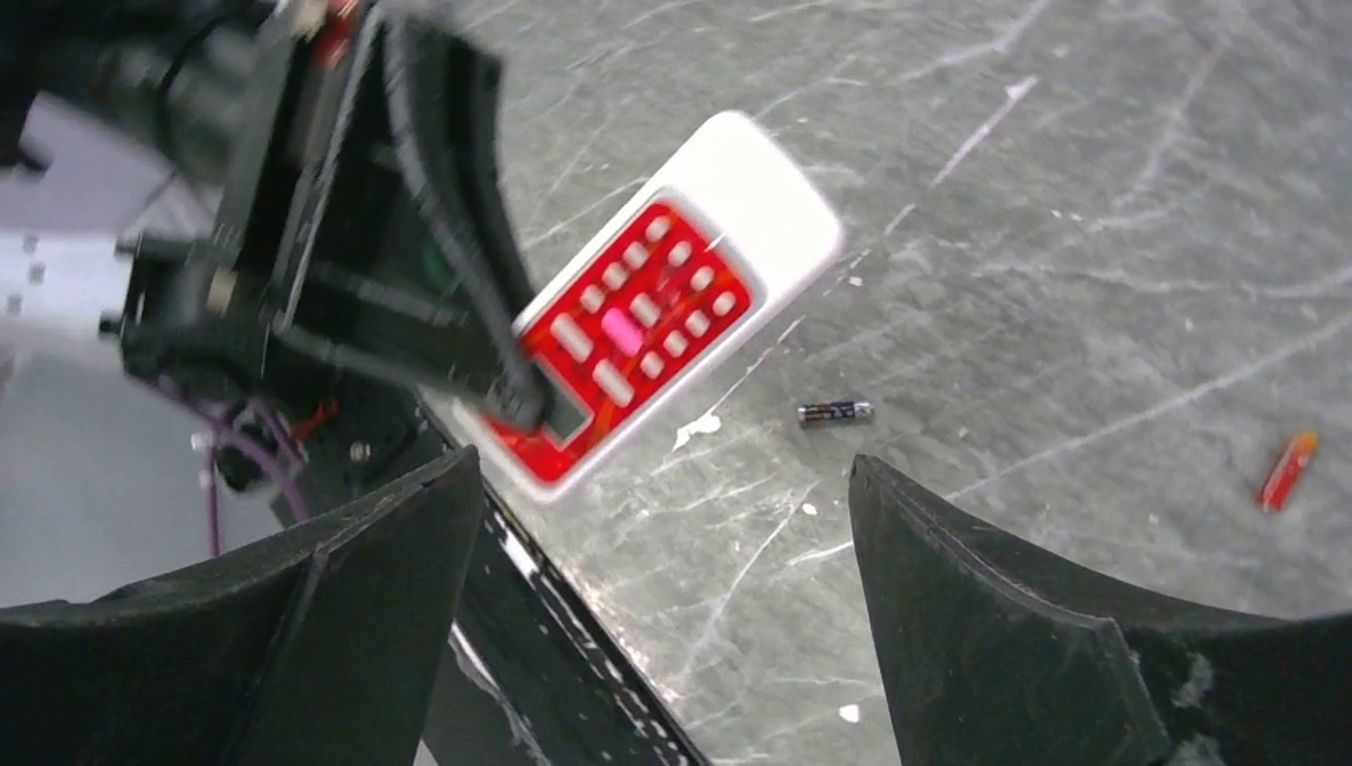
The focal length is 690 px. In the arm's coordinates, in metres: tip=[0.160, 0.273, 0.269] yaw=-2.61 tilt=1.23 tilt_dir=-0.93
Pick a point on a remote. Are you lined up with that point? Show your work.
Remote: pixel (654, 326)
Going straight down, the gripper lands at: (815, 567)
Gap right in the image ≈ -0.016 m
Gap up in the image ≈ 0.051 m
Image right, in the arm's axes = (cos(yaw), sin(yaw)) = (cos(-2.61), sin(-2.61)) = (-0.862, -0.507)
Image up, in the arm's axes = (-sin(yaw), cos(yaw)) = (0.507, -0.862)
Move = gap right · image right + gap up · image up = -0.016 · (-0.862, -0.507) + 0.051 · (0.507, -0.862) = (0.040, -0.036) m
New position = tip + move = (0.160, 0.273) + (0.040, -0.036) = (0.200, 0.237) m
Length of the move = √(0.040² + (-0.036)²) = 0.054 m
Lined up (within 0.02 m)? 0.054 ≥ 0.02, so no
